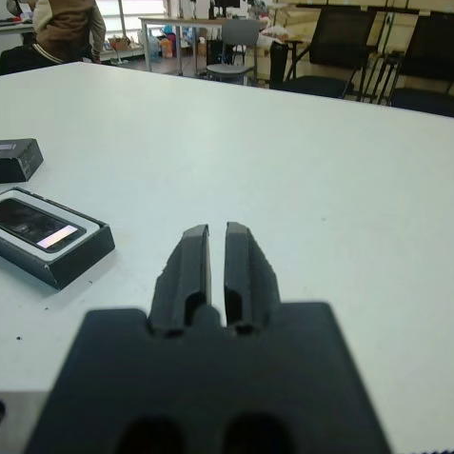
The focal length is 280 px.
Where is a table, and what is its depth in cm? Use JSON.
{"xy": [359, 169], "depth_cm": 35.3}
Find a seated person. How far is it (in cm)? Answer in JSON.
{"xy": [69, 22], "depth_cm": 185.0}
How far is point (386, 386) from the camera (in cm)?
14.1
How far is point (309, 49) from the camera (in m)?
2.57
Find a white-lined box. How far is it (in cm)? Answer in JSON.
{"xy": [79, 259], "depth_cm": 18.8}
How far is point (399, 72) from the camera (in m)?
2.37
